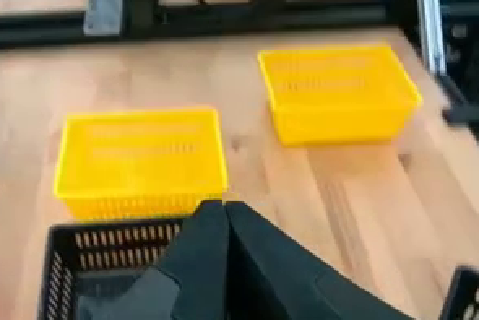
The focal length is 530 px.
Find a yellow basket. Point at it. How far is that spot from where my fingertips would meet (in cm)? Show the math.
Where the fingertips would meet: at (223, 232), depth ≈ 11.0 cm
Yellow basket: at (341, 88), depth ≈ 62.9 cm
Ahead = object depth - fingertip depth = 62.9 - 11.0 = 51.9 cm
Right of the fingertips ≈ 19.0 cm
Down from the fingertips ≈ -8.1 cm
Distance = √(ahead² + right² + down²) = √(51.9² + 19.0² + (-8.1)²) = 55.9 cm
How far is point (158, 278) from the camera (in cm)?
7.2
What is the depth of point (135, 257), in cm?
45.1
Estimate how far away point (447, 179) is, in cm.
52.3
